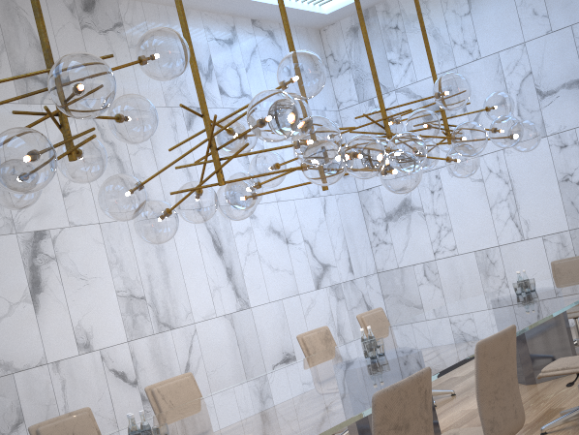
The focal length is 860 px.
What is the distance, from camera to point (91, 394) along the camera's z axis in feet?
27.3

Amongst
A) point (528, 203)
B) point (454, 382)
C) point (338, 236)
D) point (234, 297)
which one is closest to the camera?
point (454, 382)

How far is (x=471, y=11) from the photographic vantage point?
11.6 meters

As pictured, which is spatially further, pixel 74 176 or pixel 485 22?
pixel 485 22

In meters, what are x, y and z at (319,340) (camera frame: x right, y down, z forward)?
(0.28, 1.12, 7.76)

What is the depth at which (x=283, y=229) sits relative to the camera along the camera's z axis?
37.0 ft

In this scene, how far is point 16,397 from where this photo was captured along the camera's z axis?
7.70 metres

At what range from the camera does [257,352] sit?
1032 cm

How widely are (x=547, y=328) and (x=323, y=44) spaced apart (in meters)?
6.53

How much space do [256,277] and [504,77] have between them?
422cm

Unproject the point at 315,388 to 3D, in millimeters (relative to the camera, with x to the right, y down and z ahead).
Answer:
(154, 1027, 5090)

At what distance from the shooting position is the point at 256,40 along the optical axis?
38.5ft

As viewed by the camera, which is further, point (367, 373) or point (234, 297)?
point (234, 297)

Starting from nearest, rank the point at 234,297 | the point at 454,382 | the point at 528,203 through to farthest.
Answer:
the point at 454,382 < the point at 234,297 < the point at 528,203

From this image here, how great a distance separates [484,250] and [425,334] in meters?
5.41

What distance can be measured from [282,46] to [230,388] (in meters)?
7.02

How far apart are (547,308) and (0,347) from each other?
473 centimetres

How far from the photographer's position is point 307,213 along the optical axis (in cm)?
1176

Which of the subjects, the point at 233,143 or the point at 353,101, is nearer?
the point at 233,143

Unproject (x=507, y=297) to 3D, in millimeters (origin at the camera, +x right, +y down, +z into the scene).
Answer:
(2087, 767, 8107)

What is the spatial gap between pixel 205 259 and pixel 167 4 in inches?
121

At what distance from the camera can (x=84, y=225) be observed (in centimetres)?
878

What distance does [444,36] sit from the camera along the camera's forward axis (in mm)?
11841
